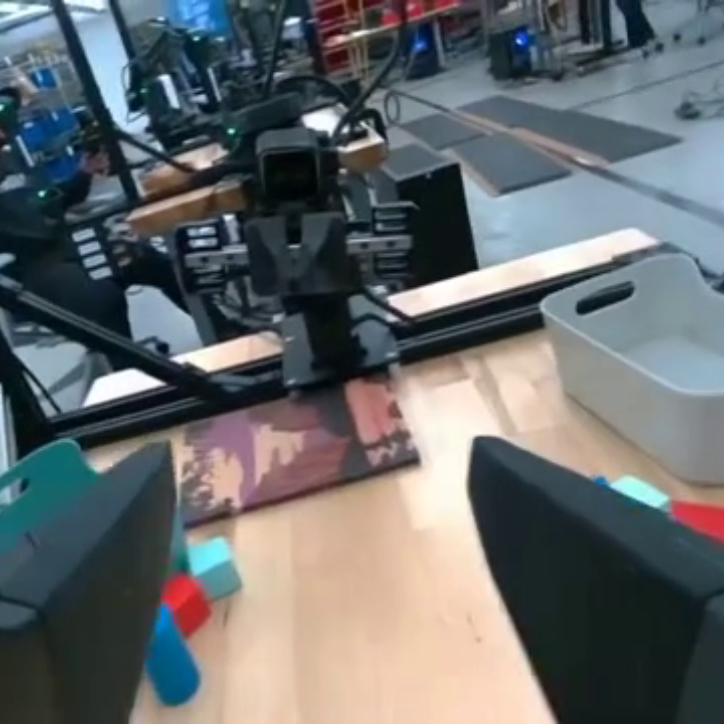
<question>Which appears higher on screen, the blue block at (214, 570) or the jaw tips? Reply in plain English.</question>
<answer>In the picture, the jaw tips appear higher than the blue block at (214, 570).</answer>
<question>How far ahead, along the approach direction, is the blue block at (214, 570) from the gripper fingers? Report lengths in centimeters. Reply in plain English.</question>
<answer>Along the tool axis, the blue block at (214, 570) sits beyond the tool tip by 29.3 cm.</answer>
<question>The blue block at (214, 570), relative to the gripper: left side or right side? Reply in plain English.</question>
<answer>The blue block at (214, 570) lies to the gripper's left.</answer>
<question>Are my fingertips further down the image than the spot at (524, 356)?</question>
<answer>Yes.</answer>
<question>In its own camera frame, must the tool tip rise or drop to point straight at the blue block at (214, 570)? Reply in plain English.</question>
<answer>In the wrist camera frame, the gripper points at the blue block at (214, 570) by going down.</answer>
